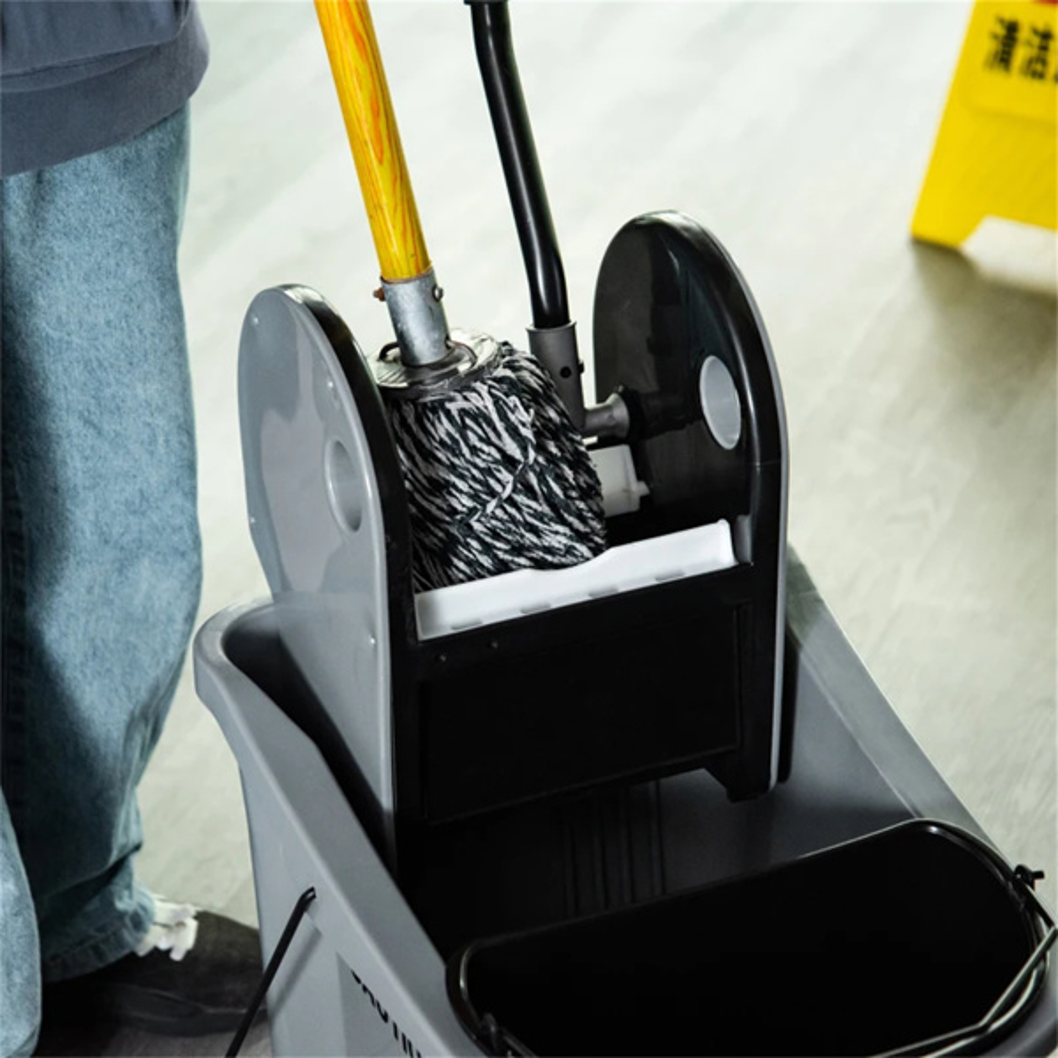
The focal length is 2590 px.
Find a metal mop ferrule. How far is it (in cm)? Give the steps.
Position in the image: (439, 371)
Endpoints: (376, 381), (499, 350)
Apparent span = sqrt((499 - 376)**2 + (381 - 350)**2) = 127 px
Real span ~ 9.2 cm
Depth = focal length * real span / apparent span = 2590 * 9.2 / 127 = 187.6 cm
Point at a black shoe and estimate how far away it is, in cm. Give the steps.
Position in the image: (170, 979)
Endpoints: (44, 1013), (260, 954)
Apparent span = sqrt((260 - 44)**2 + (1013 - 954)**2) = 224 px
Real span ~ 20.8 cm
Depth = focal length * real span / apparent span = 2590 * 20.8 / 224 = 240.5 cm
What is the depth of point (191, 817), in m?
2.690
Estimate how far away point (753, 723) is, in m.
1.938
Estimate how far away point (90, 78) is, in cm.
189.6
